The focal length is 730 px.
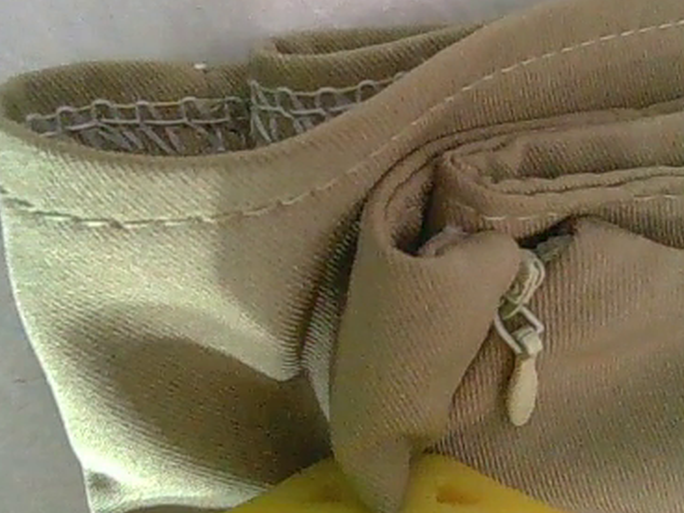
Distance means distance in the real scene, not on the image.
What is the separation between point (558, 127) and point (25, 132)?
55 mm

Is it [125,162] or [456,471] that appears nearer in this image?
[125,162]

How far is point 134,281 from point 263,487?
30mm

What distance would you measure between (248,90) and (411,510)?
0.152ft

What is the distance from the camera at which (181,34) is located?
74 millimetres

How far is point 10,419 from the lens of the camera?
0.083 meters

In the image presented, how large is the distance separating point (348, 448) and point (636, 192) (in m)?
0.044

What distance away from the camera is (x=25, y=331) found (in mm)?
80

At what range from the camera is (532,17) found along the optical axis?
0.253 feet

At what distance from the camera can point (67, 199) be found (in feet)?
0.218

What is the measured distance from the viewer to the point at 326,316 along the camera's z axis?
3.11 inches

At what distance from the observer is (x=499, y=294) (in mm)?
79

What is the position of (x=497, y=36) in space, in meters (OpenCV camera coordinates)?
(0.017, -0.024, 0.076)

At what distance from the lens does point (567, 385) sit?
0.292 ft

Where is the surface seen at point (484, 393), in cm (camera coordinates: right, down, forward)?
(1.7, 1.6, 8.6)

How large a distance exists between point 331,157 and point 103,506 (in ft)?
0.158

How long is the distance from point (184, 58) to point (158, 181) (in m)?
0.016

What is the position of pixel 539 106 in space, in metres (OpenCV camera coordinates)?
(0.023, -0.017, 0.082)

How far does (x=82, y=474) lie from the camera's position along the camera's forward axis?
3.45 inches
